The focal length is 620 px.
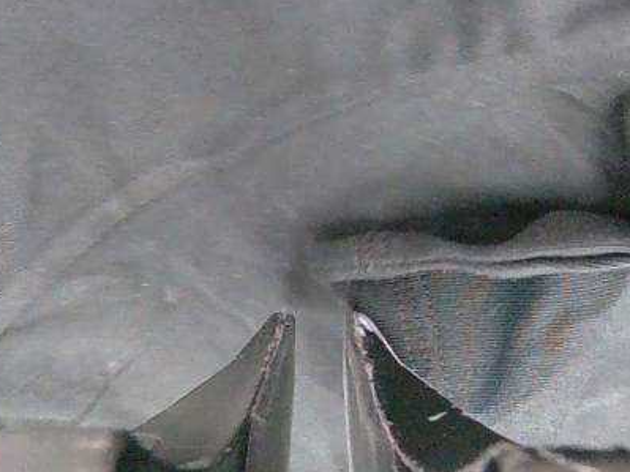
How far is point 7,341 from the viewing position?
0.598 ft

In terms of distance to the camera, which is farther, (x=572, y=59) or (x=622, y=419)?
(x=622, y=419)

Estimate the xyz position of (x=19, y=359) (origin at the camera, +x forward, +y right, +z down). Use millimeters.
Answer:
(187, -90, 38)

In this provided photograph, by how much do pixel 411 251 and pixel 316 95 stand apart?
3.9 cm

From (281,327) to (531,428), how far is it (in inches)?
3.38

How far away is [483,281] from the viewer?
0.135m

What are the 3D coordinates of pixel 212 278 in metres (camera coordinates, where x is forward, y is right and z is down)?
(0.156, -0.026, 0.011)

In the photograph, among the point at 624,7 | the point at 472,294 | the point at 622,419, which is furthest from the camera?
the point at 622,419

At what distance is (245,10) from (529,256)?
75mm

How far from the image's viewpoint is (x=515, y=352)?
146 millimetres

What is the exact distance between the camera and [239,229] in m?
0.144

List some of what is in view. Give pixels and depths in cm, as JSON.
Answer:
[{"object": "collar", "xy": [510, 264], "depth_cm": 13.0}]

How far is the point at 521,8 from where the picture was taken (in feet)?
0.350

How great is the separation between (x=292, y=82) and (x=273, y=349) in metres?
0.051

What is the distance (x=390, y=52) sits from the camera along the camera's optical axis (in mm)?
114

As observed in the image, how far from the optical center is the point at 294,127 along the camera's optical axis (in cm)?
12.6

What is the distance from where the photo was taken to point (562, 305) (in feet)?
0.454

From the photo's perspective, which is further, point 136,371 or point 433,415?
point 136,371
